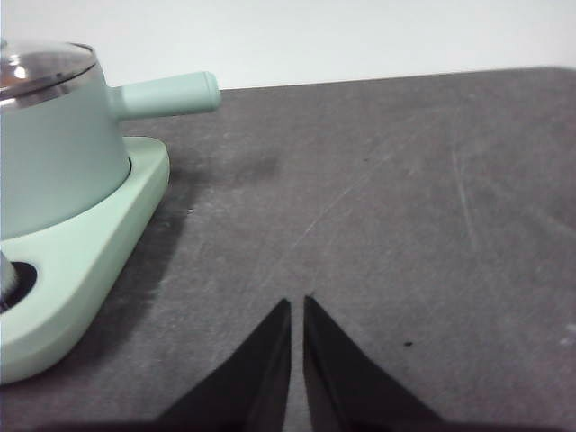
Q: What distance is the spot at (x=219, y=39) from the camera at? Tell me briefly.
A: Looks like 65.1 centimetres.
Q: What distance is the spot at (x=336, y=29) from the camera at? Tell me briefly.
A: Looks like 64.3 centimetres.
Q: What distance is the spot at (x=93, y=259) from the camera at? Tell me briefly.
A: Looks like 24.6 centimetres.
